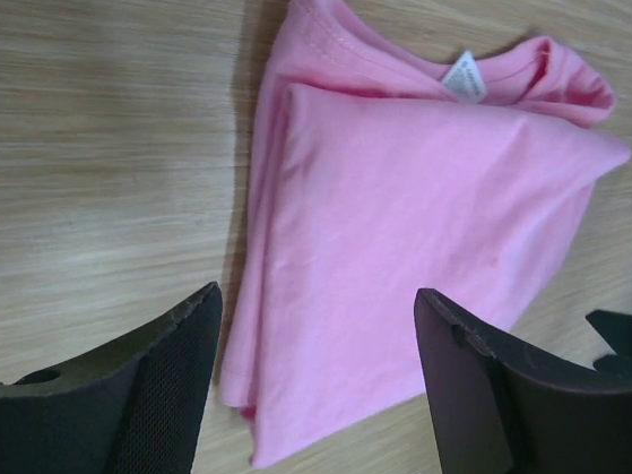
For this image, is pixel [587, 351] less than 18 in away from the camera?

no

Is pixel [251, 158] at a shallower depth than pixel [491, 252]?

yes

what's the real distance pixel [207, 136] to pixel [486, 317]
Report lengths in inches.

8.2 in

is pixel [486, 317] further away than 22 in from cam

no

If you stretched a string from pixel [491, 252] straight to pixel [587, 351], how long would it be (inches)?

19.2 in

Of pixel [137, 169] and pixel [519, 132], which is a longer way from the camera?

pixel [519, 132]

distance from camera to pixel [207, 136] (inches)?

6.9 in

